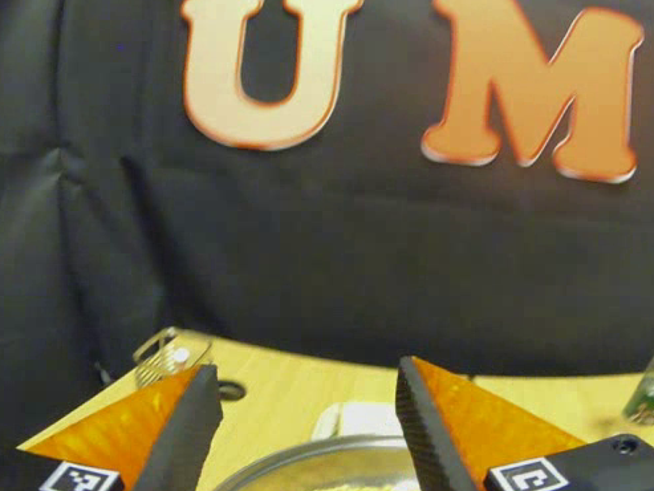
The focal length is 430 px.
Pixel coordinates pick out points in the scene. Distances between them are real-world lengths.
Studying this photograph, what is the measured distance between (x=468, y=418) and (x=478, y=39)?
2.044ft

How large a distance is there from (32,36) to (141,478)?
2.894ft

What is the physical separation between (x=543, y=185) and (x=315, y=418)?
1.638ft

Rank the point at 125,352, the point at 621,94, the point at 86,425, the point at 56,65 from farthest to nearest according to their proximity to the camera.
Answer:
the point at 125,352 > the point at 56,65 > the point at 621,94 > the point at 86,425

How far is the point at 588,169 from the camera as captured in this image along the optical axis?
0.545 metres

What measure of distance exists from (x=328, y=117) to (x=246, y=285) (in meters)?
0.378

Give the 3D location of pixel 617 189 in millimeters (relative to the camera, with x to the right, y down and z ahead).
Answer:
(441, -77, 529)

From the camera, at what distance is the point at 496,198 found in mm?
615

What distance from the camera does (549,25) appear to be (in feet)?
1.602

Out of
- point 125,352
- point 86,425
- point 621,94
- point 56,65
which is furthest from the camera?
point 125,352

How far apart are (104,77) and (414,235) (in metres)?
0.678

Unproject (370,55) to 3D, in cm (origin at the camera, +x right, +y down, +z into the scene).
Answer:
(7.4, -34.1, 61.0)

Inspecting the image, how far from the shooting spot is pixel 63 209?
0.742m

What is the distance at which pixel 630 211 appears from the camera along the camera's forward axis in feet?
1.728

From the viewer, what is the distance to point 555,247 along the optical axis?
600 millimetres

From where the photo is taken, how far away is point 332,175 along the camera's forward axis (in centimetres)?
68.9

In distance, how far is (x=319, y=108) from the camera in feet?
2.166

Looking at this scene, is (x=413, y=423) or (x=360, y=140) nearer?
(x=413, y=423)

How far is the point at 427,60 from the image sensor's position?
0.585 m

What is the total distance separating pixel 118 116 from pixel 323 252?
19.77 inches

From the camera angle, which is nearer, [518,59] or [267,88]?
[518,59]

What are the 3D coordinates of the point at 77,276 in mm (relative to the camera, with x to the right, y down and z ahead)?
(-523, 93, 789)

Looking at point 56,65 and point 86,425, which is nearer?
point 86,425
